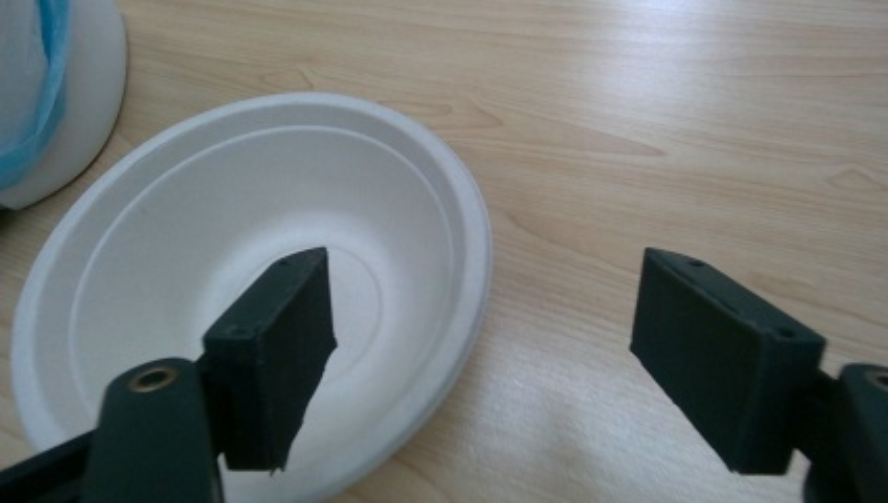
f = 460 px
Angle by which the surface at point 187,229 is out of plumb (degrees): 21
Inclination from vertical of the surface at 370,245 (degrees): 87
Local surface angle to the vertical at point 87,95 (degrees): 8
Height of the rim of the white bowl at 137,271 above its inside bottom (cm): 4.1
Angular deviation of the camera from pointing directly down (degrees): 30
